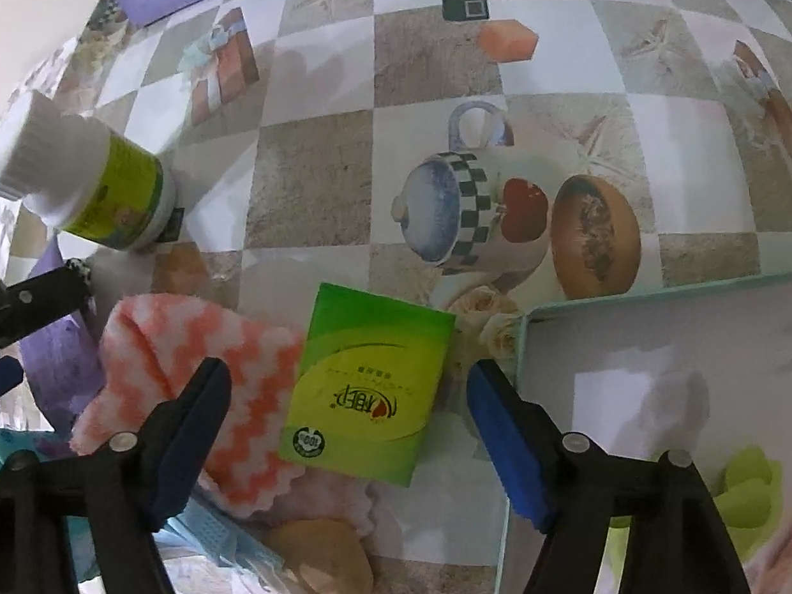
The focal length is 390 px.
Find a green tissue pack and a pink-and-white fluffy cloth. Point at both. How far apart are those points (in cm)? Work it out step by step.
Green tissue pack: at (371, 361), depth ≈ 12.4 cm
Pink-and-white fluffy cloth: at (155, 338), depth ≈ 14.0 cm
Offset across the image ≈ 8.4 cm
Depth offset = 14.0 − 12.4 = 1.6 cm
Distance = √(offset across the image² + depth offset²) = √(8.4² + 1.6²) = 8.6 cm
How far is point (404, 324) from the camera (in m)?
0.12
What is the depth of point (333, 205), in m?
0.17
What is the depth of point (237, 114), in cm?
20.8
